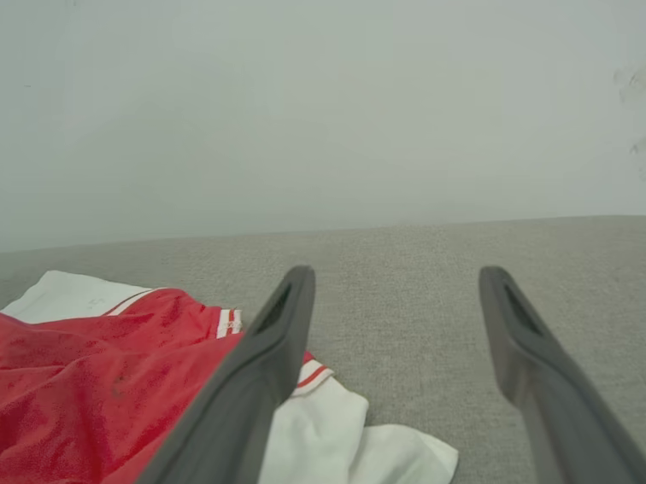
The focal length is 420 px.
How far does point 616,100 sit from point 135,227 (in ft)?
2.40

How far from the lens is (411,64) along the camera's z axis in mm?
532

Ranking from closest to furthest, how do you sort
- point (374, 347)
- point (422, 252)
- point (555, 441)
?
point (555, 441)
point (374, 347)
point (422, 252)

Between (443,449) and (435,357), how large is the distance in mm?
67

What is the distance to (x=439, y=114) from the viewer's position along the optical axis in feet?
1.81

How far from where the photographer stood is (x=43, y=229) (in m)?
0.75

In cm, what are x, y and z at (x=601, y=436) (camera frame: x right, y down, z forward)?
(4.3, 3.0, 5.8)

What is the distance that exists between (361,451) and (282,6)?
52.0 centimetres

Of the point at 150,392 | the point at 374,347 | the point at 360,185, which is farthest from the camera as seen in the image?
the point at 360,185

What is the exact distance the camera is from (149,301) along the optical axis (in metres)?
0.33

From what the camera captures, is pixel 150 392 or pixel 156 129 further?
pixel 156 129

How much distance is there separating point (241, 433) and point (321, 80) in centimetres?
54.9

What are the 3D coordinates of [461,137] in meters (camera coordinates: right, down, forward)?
(0.191, -0.146, 0.560)

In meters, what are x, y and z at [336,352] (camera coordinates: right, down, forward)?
(0.009, 0.071, 0.268)

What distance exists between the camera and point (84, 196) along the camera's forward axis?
70.5 cm

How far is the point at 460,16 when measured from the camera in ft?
1.63

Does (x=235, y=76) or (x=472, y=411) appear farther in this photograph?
(x=235, y=76)

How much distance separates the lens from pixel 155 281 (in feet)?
1.27

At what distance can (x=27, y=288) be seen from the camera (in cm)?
41.8

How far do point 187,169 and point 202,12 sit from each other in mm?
212

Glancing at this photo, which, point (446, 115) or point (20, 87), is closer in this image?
point (446, 115)

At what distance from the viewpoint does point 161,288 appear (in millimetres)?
344

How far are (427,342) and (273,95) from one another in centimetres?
43.5
